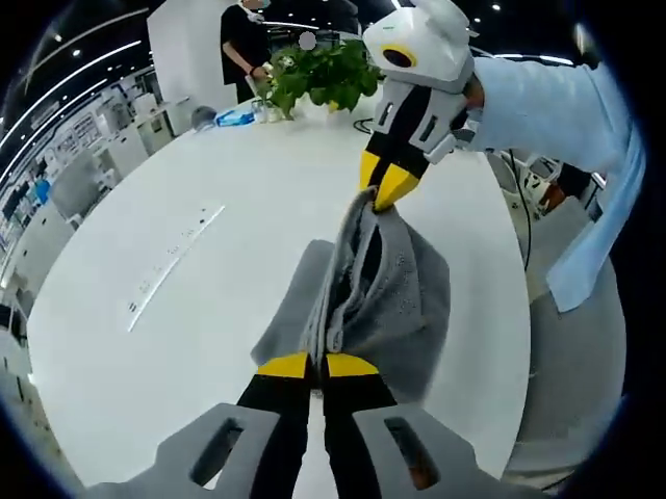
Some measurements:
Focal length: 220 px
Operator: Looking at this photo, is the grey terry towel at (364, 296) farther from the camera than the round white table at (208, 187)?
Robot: no
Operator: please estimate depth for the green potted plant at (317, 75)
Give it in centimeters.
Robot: It's roughly 47.6 cm from the lens.
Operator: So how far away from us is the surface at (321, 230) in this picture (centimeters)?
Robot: The camera is 33.7 cm from the surface at (321, 230).
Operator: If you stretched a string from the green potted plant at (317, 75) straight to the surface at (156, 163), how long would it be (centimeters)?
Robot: Roughly 61.4 cm in a straight line.
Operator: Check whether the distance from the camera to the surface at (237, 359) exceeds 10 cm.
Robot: yes
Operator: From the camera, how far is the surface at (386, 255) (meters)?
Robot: I'd estimate 0.162 m.
